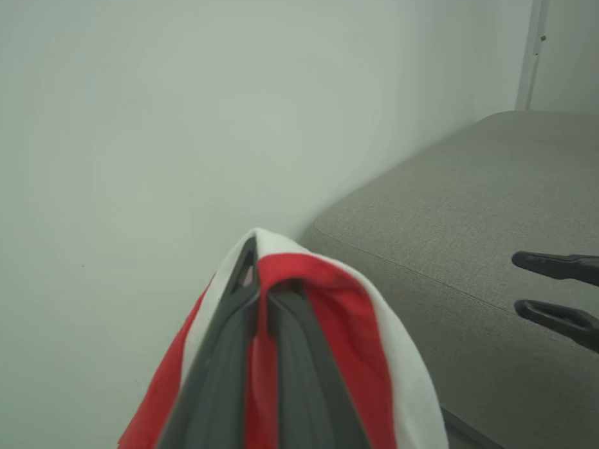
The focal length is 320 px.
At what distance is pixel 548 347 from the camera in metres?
0.398

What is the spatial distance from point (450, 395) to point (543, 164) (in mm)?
531

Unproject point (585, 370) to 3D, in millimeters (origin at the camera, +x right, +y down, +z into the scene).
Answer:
(332, 170, 378)

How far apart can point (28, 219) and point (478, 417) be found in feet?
2.249

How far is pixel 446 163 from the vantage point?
0.779 meters

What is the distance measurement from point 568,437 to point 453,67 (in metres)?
0.963

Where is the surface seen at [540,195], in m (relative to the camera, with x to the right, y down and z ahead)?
(0.430, -0.051, 0.600)

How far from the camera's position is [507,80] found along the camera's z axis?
1.350 metres

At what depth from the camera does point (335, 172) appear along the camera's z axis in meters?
0.753

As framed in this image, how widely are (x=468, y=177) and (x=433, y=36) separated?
44.6 cm

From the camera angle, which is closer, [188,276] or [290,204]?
[188,276]

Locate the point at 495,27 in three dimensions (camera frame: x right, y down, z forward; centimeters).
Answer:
(65.9, -66.7, 112.3)

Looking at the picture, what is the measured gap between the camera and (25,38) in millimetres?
303

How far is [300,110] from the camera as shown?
0.621 meters

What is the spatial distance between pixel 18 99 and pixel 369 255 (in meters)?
0.532

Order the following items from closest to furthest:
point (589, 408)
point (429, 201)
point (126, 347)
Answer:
point (589, 408) < point (126, 347) < point (429, 201)

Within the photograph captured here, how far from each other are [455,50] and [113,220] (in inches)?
41.08

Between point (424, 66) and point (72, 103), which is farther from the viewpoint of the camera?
point (424, 66)

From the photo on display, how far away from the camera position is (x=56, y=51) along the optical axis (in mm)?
326

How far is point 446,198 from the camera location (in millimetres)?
624

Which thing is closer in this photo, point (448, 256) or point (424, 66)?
point (448, 256)

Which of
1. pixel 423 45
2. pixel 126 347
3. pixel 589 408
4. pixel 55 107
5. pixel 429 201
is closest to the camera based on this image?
pixel 55 107

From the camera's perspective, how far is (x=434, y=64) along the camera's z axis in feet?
3.006
